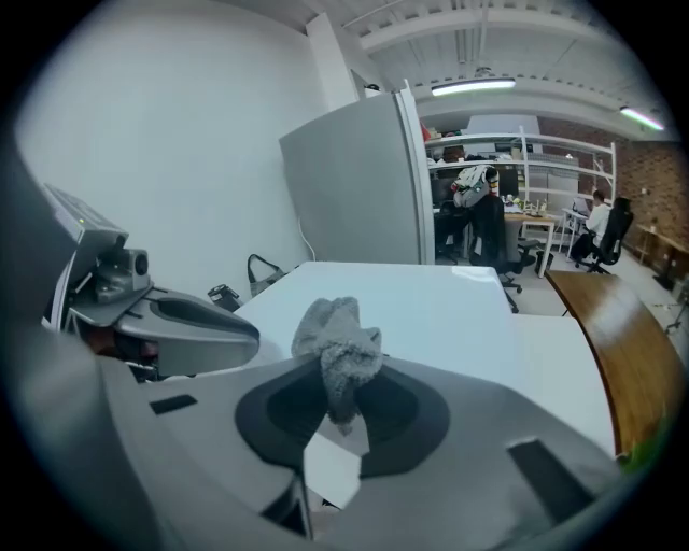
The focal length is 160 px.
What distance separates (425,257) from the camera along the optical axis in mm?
564

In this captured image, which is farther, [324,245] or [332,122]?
[324,245]

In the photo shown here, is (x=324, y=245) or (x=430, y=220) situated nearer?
(x=430, y=220)

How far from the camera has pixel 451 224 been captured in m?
1.672

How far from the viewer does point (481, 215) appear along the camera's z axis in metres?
1.036

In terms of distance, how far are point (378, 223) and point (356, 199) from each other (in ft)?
0.388

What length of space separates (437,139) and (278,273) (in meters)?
3.173

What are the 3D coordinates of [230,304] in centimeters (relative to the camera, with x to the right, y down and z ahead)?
(-39.4, 10.7, 49.0)

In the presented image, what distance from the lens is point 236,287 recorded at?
1.888 feet

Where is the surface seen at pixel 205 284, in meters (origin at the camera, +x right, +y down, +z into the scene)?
(-0.506, 0.041, 0.481)

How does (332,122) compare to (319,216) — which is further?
(319,216)

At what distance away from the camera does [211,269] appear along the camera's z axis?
1.634 ft

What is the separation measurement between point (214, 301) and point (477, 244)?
5.978 feet

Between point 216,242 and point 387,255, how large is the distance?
25.76 inches

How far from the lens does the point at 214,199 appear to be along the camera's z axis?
0.477 meters

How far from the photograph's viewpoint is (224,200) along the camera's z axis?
19.91 inches

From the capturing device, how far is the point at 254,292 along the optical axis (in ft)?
2.005
